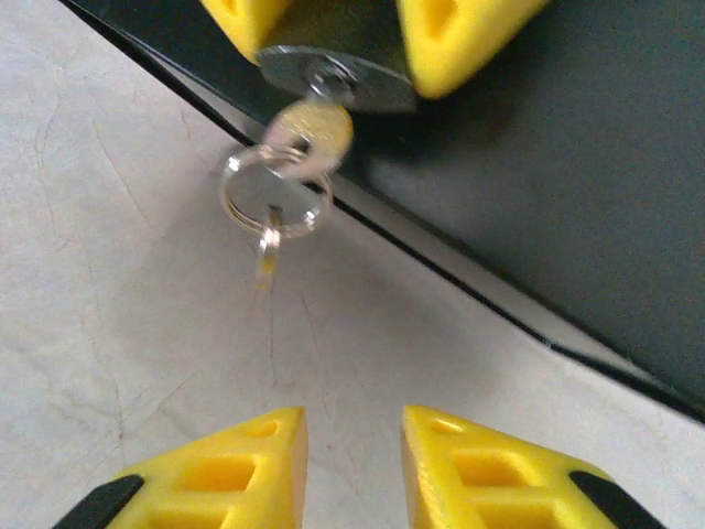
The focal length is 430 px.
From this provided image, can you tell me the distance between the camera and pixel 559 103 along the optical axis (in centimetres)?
9.3

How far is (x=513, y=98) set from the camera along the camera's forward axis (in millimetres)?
95

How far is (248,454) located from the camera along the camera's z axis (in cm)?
7.0

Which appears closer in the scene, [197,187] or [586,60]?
[586,60]

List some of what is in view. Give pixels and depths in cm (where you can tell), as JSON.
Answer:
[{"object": "key ring", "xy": [277, 203]}, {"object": "padlock", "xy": [332, 61], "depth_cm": 7.3}]

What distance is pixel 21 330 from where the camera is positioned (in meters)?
0.187

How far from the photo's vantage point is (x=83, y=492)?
16.3cm

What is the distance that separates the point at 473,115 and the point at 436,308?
18.2cm

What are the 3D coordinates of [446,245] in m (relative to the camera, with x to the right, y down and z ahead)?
(0.022, -0.005, 0.096)

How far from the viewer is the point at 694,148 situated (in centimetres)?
8.9

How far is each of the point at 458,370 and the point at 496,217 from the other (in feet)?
0.561

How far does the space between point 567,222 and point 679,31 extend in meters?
0.047

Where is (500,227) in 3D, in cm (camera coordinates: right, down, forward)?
(3.3, -0.8, 9.2)

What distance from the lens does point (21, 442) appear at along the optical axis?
166 millimetres

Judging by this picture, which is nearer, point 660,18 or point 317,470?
point 660,18

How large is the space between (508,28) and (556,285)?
51 mm

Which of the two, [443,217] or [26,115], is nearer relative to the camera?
[443,217]

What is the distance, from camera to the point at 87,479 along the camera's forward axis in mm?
166
